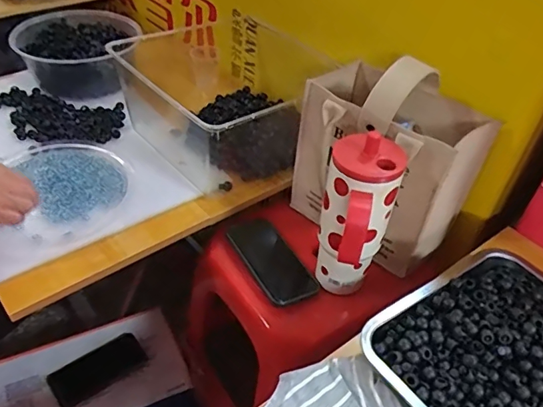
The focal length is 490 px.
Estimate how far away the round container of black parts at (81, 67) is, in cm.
93.1
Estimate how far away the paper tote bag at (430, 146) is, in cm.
69.3
